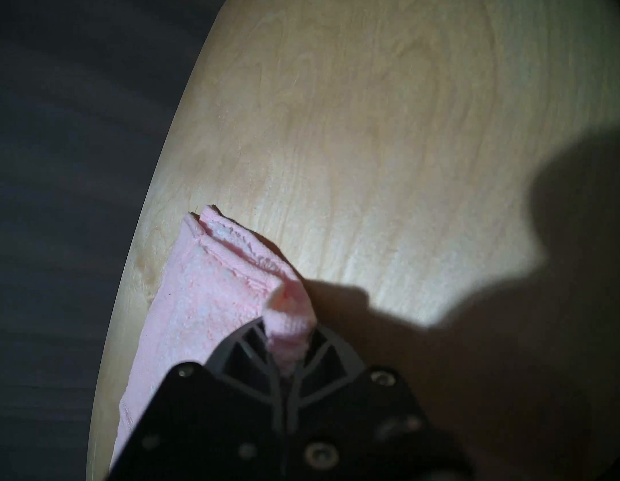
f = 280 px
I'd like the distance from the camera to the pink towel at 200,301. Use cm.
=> 16.0 centimetres.
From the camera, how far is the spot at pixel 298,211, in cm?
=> 13.2 centimetres.
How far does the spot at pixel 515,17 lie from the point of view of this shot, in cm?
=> 7.9 centimetres.
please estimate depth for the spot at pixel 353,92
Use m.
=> 0.124 metres.
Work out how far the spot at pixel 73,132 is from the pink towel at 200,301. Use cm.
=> 74.4 centimetres.
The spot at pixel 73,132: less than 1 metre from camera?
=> Yes.
